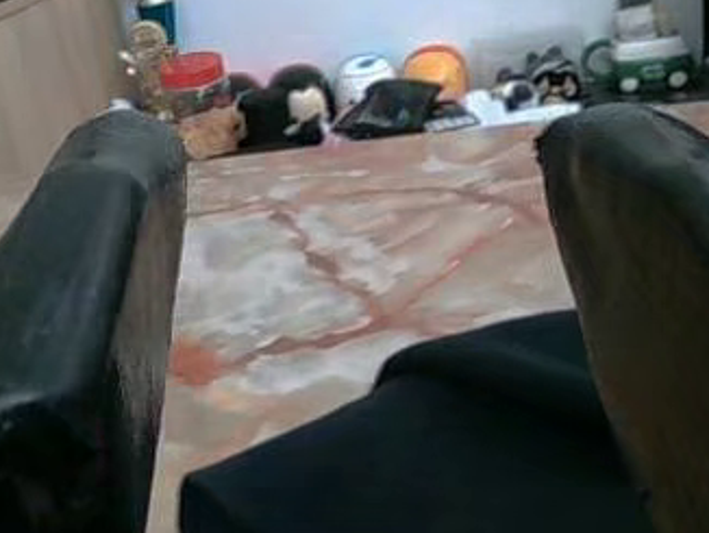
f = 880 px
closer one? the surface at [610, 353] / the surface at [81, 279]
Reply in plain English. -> Looks like the surface at [81, 279].
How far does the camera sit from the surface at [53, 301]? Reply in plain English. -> Close to 0.06 m.
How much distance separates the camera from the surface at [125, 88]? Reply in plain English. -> Roughly 1.28 m.
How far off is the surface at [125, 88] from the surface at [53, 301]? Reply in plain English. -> Around 1.30 m.
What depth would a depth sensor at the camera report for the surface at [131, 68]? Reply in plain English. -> Roughly 1.29 m.
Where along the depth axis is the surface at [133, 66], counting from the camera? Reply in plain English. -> Around 1.28 m.
